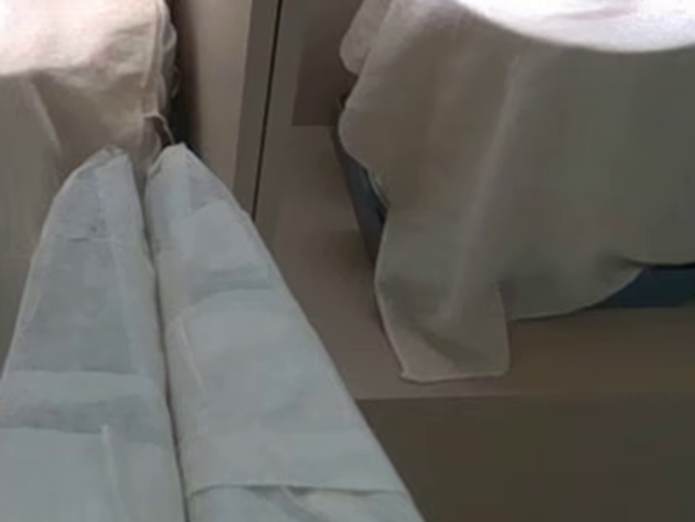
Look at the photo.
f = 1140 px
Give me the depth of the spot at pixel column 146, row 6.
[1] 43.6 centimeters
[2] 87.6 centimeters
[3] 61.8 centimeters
2
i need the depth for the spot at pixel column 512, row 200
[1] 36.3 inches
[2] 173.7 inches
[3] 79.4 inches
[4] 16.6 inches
1
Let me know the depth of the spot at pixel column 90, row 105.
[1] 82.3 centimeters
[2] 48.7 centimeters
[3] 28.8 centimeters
1
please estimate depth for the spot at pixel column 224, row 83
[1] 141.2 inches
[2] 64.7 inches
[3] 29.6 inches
3
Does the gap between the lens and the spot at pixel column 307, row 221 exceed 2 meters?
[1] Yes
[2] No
2
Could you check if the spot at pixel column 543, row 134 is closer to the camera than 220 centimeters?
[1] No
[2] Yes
2
